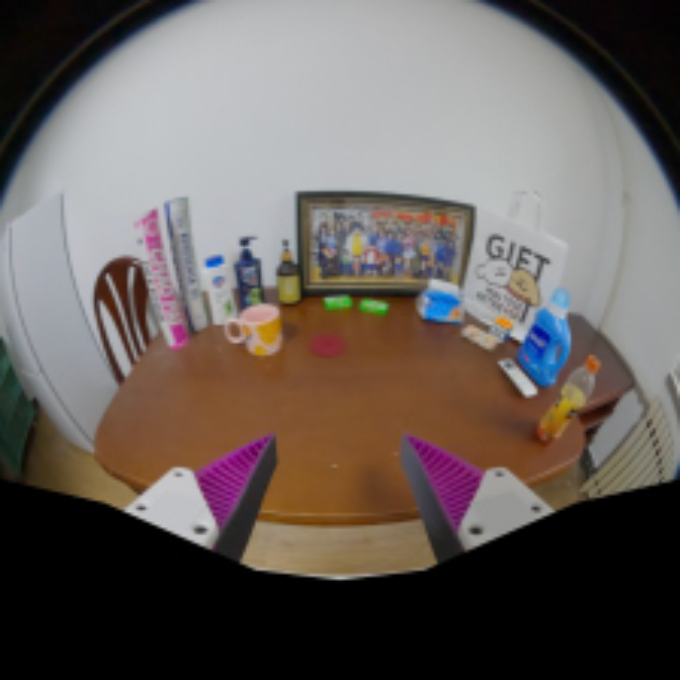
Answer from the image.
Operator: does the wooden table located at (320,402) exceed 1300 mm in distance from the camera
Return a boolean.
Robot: False
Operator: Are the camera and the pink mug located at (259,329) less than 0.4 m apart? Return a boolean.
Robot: False
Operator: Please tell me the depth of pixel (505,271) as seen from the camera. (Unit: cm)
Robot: 67.6 cm.
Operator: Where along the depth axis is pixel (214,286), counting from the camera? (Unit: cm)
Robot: 67.2 cm.
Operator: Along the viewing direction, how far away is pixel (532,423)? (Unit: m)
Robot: 0.457 m.
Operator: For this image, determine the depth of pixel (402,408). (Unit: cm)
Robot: 51.6 cm.
